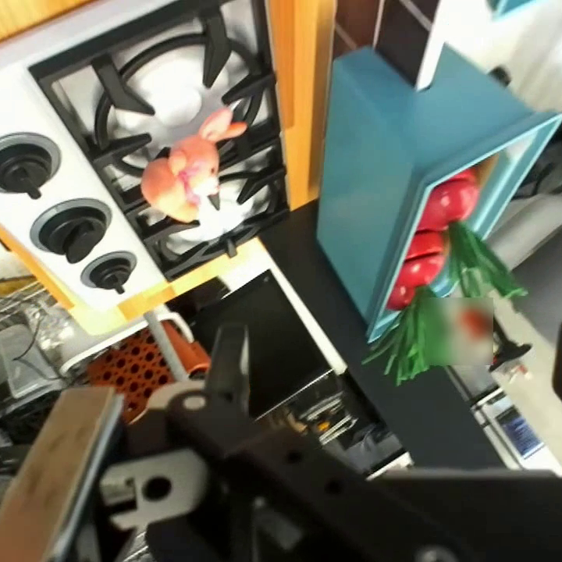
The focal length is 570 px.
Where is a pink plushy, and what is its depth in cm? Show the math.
Position in the image: (181, 176)
Edge pixels: (157, 209), (232, 115)
Span in the image = √((232 − 157)² + (209 − 115)²) = 120 px
Actual span ≈ 8.1 cm
Distance = focal length × actual span / span in the image = 570 × 8.1 / 120 = 38.5 cm
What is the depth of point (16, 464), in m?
1.280
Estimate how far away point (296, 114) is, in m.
0.474
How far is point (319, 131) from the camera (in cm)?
51.2
